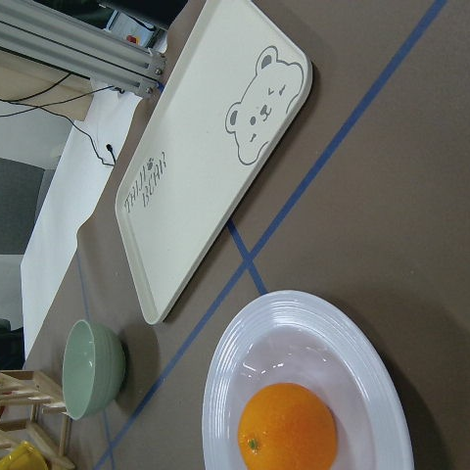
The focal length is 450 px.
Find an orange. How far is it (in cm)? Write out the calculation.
Location: (287, 431)
Edge pixels: (239, 426), (334, 426)
Apparent size = 334 - 239 = 95 px
Physical size ≈ 7.0 cm
Depth = focal length * physical size / apparent size = 450 * 7.0 / 95 = 33.2 cm
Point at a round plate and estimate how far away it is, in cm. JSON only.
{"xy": [290, 337], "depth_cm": 35.9}
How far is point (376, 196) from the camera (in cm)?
34.0
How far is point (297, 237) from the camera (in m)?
0.401
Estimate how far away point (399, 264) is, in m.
0.317
